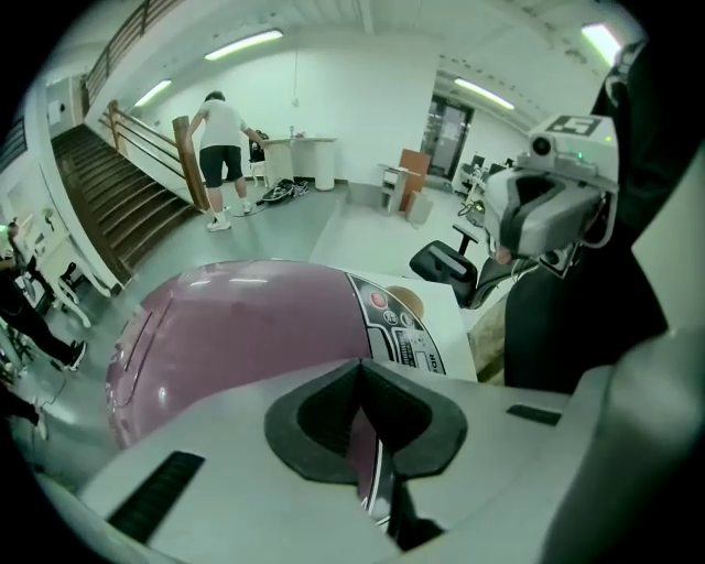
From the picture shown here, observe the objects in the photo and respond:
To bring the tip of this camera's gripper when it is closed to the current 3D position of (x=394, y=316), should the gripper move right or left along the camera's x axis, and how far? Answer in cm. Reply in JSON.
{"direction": "right", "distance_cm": 3.0}

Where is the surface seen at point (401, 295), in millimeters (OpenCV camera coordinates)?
(112, 42, 405)

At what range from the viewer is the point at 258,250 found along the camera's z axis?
1.25 m

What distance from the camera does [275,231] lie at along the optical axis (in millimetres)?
1449

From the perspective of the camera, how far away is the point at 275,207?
5.907 ft

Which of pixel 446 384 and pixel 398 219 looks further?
pixel 398 219

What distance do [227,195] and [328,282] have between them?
3.02 m

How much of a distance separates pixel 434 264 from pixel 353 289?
1.08m

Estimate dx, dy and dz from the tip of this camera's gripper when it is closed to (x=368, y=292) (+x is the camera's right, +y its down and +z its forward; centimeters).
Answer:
(0.4, -4.0, 5.8)

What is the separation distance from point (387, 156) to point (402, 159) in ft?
0.79

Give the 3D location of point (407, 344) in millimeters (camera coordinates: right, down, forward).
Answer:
(45, 58, 138)

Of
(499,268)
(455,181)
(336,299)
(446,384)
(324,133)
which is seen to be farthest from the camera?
(455,181)

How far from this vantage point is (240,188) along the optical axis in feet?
5.04

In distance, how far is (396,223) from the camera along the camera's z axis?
7.798ft

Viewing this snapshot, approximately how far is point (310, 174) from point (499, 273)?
2.94 m

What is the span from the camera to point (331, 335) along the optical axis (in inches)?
4.82

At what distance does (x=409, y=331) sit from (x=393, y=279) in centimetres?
35.3

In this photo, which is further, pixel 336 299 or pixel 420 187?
pixel 420 187

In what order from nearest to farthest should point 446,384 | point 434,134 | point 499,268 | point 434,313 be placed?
point 446,384
point 434,313
point 499,268
point 434,134

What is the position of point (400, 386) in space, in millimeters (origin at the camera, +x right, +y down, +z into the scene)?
(22, 55, 75)

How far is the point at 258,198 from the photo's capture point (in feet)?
6.38

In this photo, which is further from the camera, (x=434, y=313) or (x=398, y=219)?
(x=398, y=219)

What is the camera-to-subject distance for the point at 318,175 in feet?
7.10

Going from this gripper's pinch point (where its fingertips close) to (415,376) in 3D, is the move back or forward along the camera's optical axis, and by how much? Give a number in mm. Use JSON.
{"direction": "back", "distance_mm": 28}

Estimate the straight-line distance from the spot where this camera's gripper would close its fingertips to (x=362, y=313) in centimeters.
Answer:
4.4

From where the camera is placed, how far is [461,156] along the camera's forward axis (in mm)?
3645

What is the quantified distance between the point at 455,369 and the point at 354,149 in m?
2.88
